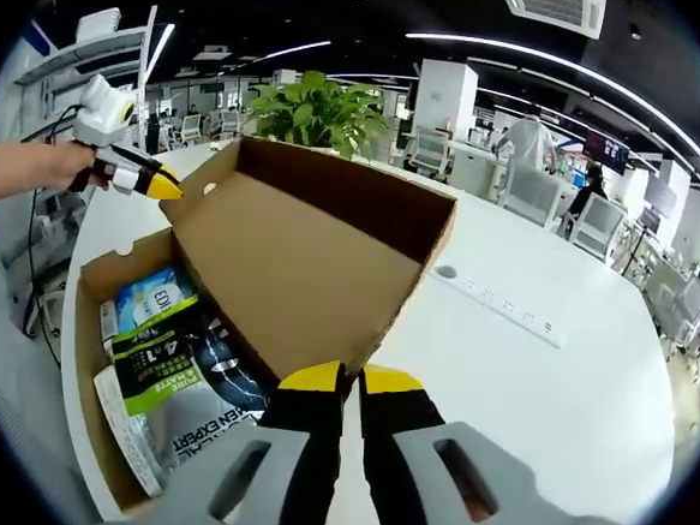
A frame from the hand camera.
shallower of the point at <277, 97> and the point at <416, 222>: The point at <416, 222>.
the point at <416, 222> to the point at <485, 100> straight line: 7.07 metres.
farther item, the point at <417, 154> vs the point at <485, 100>: The point at <485, 100>.
more distant: the point at <531, 157> or the point at <488, 230>: The point at <531, 157>.
the point at <213, 59> observed depth: 4.10 metres.
line length the point at <277, 97> to the point at <417, 154>: 2.88 metres.
